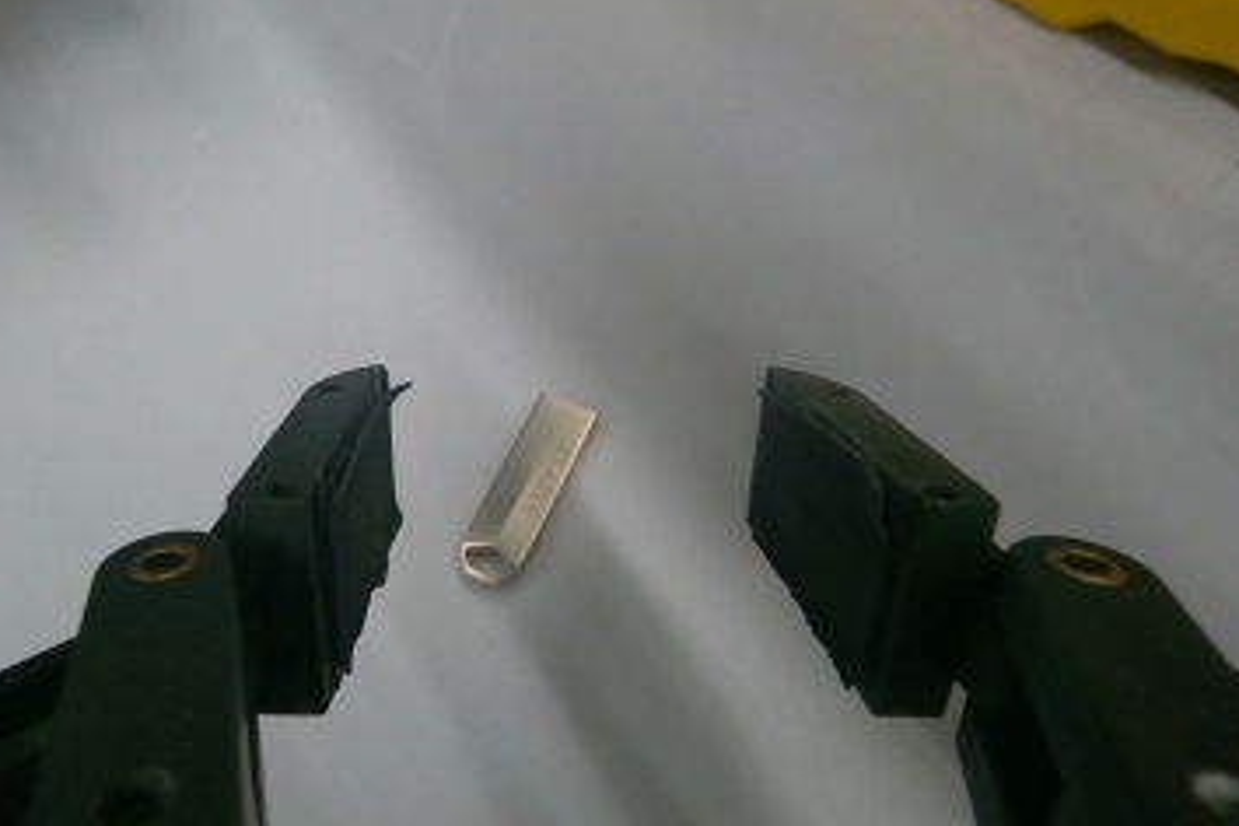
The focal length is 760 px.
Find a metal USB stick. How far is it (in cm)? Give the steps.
Location: (526, 488)
Endpoints: (477, 582), (570, 402)
Span in the image = √((570 - 477)² + (582 - 402)²) = 203 px
Real span ≈ 3.9 cm
Depth = focal length × real span / span in the image = 760 × 3.9 / 203 = 14.6 cm
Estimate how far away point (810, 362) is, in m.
0.151
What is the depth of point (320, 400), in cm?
9.1
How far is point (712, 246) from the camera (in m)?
0.165
